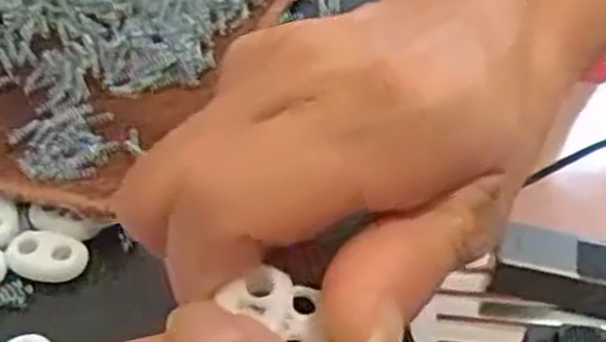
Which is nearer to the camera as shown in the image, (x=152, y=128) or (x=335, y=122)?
(x=335, y=122)

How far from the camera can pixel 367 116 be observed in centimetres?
15.7

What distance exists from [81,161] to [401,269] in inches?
5.46

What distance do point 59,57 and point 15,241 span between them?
0.09 m

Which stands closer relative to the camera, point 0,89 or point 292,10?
point 0,89

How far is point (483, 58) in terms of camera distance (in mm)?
179

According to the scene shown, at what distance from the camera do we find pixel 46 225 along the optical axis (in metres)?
0.24

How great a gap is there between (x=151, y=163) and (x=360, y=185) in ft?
0.15

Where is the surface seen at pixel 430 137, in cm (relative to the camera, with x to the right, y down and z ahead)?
(2.5, -0.7, 15.8)

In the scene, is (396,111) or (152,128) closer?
(396,111)

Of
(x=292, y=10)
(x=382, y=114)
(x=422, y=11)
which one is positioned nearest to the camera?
(x=382, y=114)

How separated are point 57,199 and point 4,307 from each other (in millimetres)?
34

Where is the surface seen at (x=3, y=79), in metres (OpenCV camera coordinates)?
(-0.105, -0.032, 0.291)

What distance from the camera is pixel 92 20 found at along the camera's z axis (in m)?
0.31

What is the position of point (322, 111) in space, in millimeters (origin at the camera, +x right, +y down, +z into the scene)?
(4, -12, 161)

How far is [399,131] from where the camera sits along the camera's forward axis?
0.510ft

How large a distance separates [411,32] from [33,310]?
0.13 m

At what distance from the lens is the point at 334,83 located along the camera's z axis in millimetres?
163

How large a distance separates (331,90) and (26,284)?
118 millimetres

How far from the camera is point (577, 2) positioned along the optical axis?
21.7 centimetres

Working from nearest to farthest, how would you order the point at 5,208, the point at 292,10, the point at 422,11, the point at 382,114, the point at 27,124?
the point at 382,114 → the point at 422,11 → the point at 5,208 → the point at 27,124 → the point at 292,10

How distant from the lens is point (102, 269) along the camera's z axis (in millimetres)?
237

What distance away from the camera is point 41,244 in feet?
0.78
